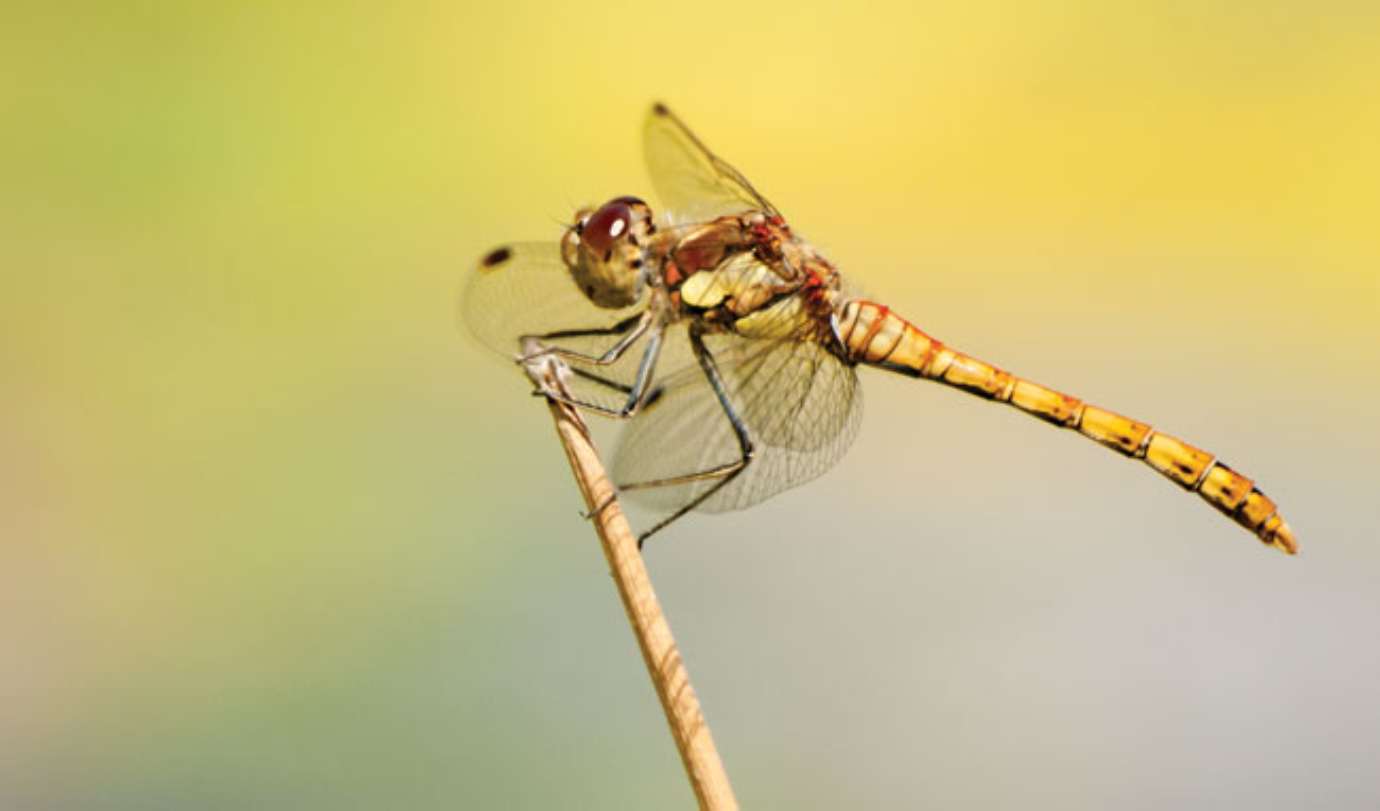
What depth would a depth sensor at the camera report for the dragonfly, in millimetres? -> Somewhere near 81 mm.
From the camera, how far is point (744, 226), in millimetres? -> The depth is 81 mm.
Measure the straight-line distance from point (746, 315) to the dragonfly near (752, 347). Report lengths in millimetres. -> About 2 mm, straight-line.
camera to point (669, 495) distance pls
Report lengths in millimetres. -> It's roughly 78 mm from the lens.
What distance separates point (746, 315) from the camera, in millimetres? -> The camera is 80 mm from point (746, 315).
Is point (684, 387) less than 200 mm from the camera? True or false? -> true
